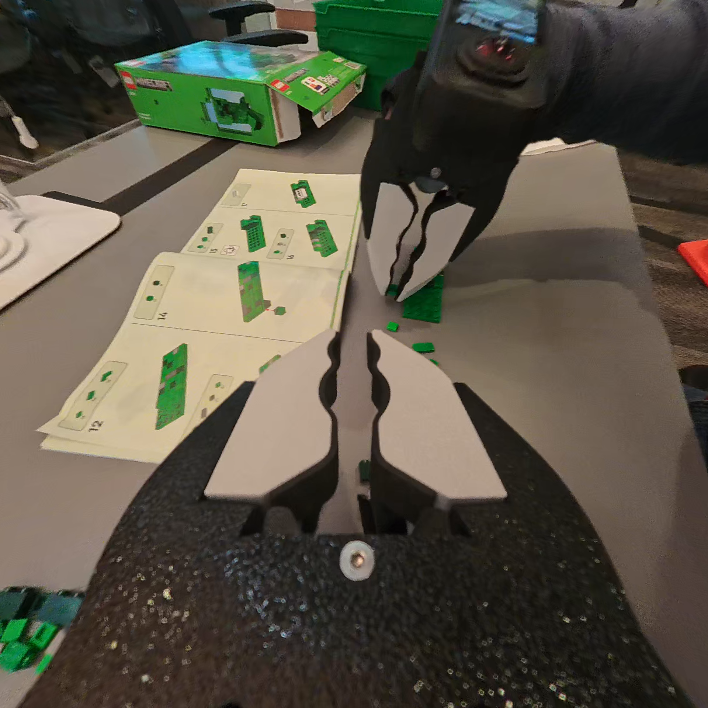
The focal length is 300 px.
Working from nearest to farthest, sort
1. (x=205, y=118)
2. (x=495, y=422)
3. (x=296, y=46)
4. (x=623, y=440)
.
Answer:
(x=495, y=422)
(x=623, y=440)
(x=205, y=118)
(x=296, y=46)

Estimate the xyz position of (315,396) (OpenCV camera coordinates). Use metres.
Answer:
(-0.011, 0.013, 0.089)

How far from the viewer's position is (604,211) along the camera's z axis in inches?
14.41

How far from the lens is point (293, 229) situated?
0.333 metres

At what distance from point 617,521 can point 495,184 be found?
21.1 cm

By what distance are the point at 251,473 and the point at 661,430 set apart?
270 mm

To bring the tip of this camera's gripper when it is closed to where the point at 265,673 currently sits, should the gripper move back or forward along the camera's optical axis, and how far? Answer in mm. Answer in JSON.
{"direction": "back", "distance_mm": 105}

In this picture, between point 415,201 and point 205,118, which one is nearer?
point 415,201

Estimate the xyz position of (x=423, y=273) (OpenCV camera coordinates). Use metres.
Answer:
(0.055, -0.063, 0.233)

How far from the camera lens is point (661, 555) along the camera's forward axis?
16.1 centimetres

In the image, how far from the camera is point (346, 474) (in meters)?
0.184

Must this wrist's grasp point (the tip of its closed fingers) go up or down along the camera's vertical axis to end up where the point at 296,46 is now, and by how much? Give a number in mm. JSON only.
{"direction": "up", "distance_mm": 1014}

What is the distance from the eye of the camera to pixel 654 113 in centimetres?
20.0

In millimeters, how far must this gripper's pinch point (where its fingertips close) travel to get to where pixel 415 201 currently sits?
125

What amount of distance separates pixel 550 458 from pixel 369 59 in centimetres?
65.9

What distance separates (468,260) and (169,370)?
0.958 ft

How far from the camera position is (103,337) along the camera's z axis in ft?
0.796

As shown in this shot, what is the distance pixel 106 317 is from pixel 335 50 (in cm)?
59.7

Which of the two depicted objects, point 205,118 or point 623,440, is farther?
point 205,118

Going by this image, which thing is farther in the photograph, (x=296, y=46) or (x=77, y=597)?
(x=296, y=46)

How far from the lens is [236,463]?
0.228 ft

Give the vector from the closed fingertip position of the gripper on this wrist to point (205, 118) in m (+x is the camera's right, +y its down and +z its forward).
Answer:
(-0.231, -0.357, 0.318)

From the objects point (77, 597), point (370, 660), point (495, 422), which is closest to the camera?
point (370, 660)

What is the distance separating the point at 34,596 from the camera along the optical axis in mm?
146

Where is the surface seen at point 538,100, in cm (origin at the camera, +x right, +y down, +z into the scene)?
(6.0, -8.2, 9.6)

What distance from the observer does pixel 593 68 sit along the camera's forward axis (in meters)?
0.184

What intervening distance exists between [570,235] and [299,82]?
420 mm
